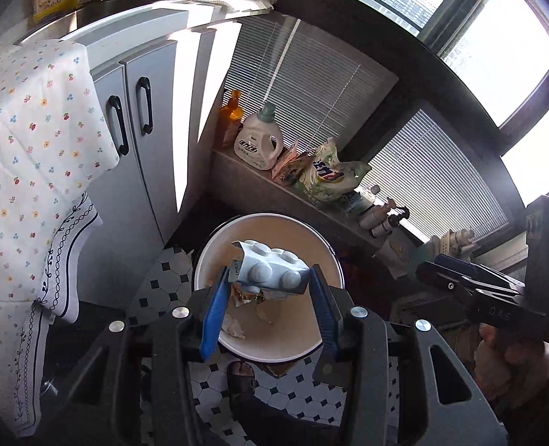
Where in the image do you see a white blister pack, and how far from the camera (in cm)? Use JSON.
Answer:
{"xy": [272, 265], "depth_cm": 11.2}

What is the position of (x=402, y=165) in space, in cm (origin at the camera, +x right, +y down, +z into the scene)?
(45.4, -19.7, 67.3)

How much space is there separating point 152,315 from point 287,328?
27.16 inches

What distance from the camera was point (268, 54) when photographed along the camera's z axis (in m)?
0.538

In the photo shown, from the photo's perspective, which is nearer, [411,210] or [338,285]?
[338,285]

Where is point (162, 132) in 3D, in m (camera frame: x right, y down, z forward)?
(-0.238, -0.192, 0.401)

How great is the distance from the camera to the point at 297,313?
43.1 cm

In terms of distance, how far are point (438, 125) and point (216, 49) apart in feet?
2.136

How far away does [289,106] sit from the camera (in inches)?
26.56

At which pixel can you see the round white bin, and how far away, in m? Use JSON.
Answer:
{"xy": [298, 330], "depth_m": 0.382}

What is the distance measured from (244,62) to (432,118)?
0.619m

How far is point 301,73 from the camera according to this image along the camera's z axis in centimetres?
56.4

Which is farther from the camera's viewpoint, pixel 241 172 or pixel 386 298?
pixel 386 298

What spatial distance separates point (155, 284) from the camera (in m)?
0.853

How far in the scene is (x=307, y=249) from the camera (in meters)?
0.402

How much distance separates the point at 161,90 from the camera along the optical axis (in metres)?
0.309

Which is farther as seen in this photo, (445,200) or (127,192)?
(445,200)

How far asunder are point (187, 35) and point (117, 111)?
182 mm

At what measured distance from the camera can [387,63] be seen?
0.425 metres
